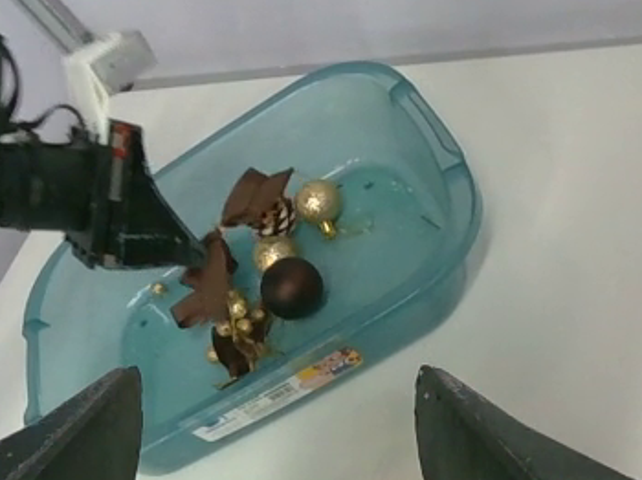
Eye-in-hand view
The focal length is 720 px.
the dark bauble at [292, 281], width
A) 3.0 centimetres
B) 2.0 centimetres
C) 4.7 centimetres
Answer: C
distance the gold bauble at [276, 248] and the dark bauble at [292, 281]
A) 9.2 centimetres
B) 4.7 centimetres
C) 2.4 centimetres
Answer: B
